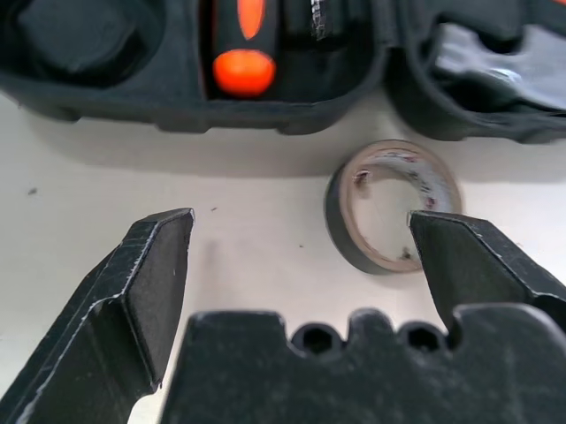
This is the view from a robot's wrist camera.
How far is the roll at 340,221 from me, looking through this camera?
About 128mm from the camera.

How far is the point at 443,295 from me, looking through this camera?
About 89mm from the camera.

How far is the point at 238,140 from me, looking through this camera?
About 135mm from the camera.

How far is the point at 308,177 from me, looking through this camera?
About 138mm from the camera.

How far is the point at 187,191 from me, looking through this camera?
About 128mm from the camera.

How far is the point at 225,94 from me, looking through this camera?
About 125mm from the camera.

